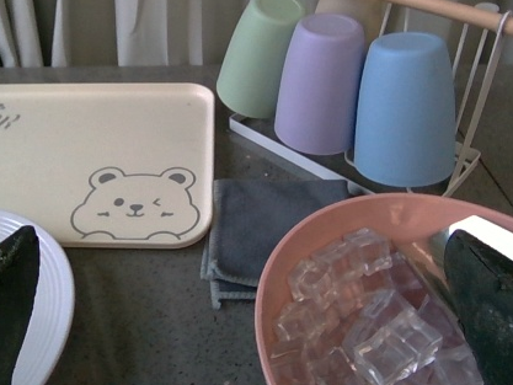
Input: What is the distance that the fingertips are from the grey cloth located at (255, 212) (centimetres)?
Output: 32.9 centimetres.
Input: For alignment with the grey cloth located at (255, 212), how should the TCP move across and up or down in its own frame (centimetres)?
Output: 3.7 centimetres to the right / 20.2 centimetres down.
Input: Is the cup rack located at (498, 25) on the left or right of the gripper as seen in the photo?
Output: Right.
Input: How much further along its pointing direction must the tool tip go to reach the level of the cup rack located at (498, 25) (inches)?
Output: 10.8 inches.
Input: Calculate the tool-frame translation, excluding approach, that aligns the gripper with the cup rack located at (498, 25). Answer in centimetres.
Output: 21.0 centimetres to the right / 4.1 centimetres down.
